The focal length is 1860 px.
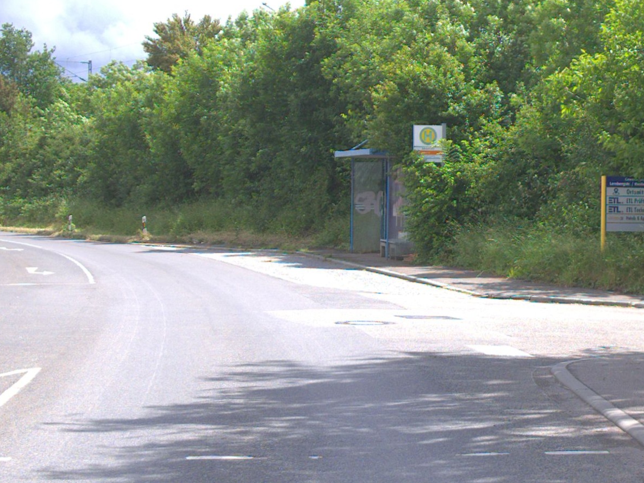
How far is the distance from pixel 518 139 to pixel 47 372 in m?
30.5

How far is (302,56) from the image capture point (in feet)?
204

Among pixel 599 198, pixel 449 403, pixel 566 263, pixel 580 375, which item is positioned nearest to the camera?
pixel 449 403

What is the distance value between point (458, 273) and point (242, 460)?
2965 centimetres

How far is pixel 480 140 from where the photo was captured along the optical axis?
45.2 meters

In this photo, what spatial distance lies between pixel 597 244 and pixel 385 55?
19805 millimetres

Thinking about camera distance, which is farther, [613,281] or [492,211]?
[492,211]

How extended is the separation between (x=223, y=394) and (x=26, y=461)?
3.81m

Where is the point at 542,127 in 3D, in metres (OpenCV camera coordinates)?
(5.22, -2.67, 43.85)

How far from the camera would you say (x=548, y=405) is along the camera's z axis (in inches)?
536

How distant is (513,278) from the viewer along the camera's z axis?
38.1m

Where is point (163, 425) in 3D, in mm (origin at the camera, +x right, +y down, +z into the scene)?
(-1073, 1237, 12696)

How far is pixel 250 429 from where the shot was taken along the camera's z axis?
12.4 metres

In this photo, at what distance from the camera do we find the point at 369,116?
174 feet

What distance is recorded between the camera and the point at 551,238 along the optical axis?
39.3 meters

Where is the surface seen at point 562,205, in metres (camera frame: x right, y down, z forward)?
(5.49, -0.82, 42.26)

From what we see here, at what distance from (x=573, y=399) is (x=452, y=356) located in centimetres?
436

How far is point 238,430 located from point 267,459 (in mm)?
1414

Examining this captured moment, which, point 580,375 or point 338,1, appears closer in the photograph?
point 580,375

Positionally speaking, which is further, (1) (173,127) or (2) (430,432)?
(1) (173,127)

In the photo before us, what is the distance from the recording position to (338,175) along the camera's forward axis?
201 ft

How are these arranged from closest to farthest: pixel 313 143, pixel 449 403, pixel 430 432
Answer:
pixel 430 432
pixel 449 403
pixel 313 143

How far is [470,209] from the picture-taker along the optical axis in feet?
148
